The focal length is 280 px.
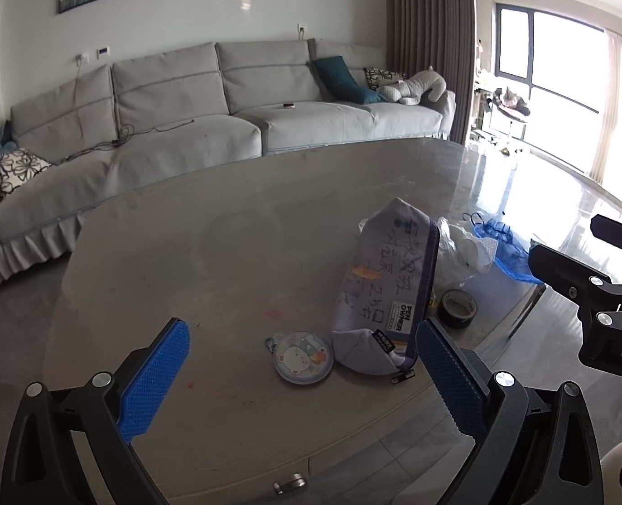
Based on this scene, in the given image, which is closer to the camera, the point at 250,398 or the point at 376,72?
the point at 250,398

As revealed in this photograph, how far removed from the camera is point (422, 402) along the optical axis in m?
0.23

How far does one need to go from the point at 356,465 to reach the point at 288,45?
2342mm

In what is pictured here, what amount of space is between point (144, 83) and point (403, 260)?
5.914ft

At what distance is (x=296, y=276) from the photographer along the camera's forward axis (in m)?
0.35

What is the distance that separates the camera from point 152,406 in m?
0.07

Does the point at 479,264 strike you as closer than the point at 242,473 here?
No

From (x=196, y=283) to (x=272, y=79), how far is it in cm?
180.1

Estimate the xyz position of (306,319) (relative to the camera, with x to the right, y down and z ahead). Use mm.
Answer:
(-4, 73, 300)

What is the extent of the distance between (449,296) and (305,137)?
4.094ft

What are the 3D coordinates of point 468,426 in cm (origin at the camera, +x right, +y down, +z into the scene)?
(4.9, 5.4, 6.3)

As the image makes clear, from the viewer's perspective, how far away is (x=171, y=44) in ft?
4.42

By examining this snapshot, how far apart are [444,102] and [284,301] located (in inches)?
87.19

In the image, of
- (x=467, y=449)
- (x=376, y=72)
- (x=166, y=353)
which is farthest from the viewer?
(x=376, y=72)

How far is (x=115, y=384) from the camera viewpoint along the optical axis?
0.06m

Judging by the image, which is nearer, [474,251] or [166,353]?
[166,353]

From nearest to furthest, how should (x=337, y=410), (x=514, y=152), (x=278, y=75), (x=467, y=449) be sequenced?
1. (x=337, y=410)
2. (x=467, y=449)
3. (x=278, y=75)
4. (x=514, y=152)

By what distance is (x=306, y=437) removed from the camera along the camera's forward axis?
0.20 metres

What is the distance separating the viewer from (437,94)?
1.78 meters

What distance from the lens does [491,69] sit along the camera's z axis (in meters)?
2.70

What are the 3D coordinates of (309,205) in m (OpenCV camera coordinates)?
(-0.003, -0.086, 0.505)

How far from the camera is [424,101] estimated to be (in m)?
1.87

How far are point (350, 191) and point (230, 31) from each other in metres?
1.90
